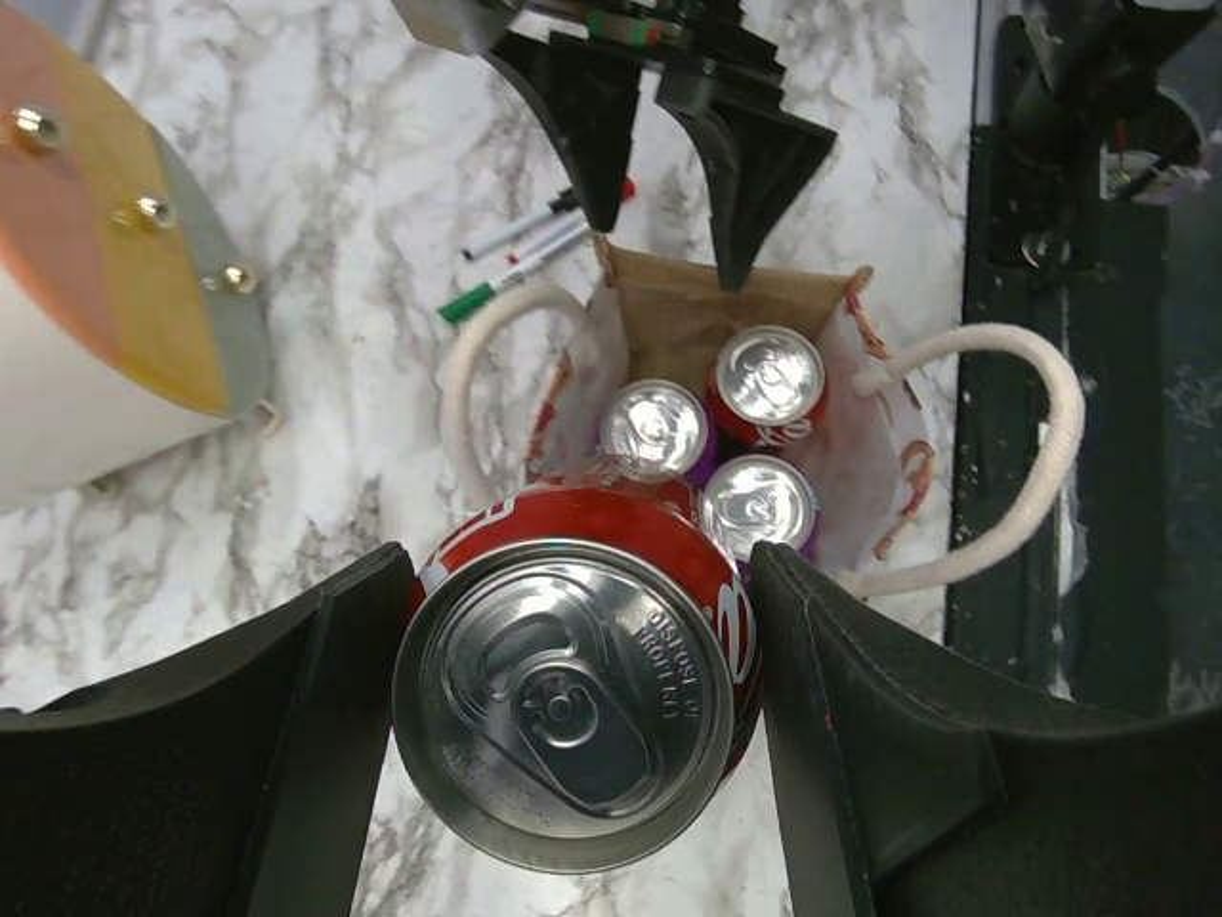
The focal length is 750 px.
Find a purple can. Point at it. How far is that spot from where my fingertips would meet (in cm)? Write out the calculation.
Where the fingertips would meet: at (581, 561), depth: about 14.9 cm
Purple can: at (655, 425), depth: about 38.3 cm
Ahead = object depth - fingertip depth = 38.3 - 14.9 = 23.4 cm
Right of the fingertips: about 2.6 cm
Down from the fingertips: about -4.1 cm
Distance = sqrt(ahead^2 + right^2 + down^2) = sqrt(23.4^2 + 2.6^2 + (-4.1)^2) = 23.9 cm
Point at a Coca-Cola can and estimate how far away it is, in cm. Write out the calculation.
Location: (579, 682)
Opposite edges: (404, 758), (745, 594)
Size in pixels = sqrt((745 - 404)^2 + (758 - 594)^2) = 378 px
Real size: about 6.2 cm
Depth = focal length * real size / size in pixels = 750 * 6.2 / 378 = 12.3 cm
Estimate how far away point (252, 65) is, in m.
0.607
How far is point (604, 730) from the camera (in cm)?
11.4
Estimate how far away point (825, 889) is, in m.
0.093
